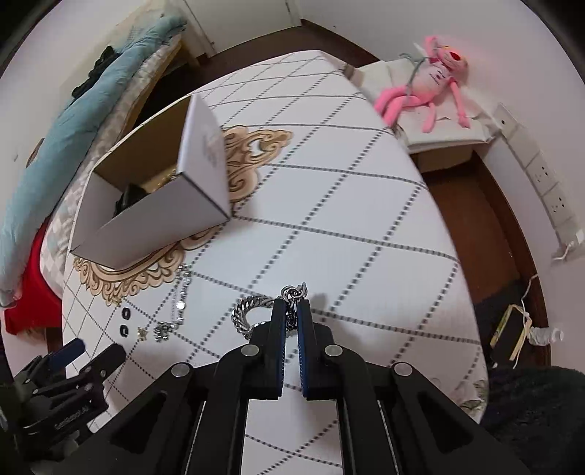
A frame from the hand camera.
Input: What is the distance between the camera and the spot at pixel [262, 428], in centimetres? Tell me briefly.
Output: Measured from the camera, the spot at pixel [262, 428] is 12.6 cm away.
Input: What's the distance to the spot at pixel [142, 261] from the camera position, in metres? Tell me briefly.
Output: The spot at pixel [142, 261] has a depth from the camera of 0.204 m.
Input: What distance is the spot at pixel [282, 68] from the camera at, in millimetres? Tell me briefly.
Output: The spot at pixel [282, 68] lies at roughly 264 mm from the camera.
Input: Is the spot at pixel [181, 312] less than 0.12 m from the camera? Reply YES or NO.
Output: NO
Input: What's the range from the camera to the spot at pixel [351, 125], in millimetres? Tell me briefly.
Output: In camera coordinates, the spot at pixel [351, 125] has a depth of 192 mm.
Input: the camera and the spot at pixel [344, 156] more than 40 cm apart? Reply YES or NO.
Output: NO
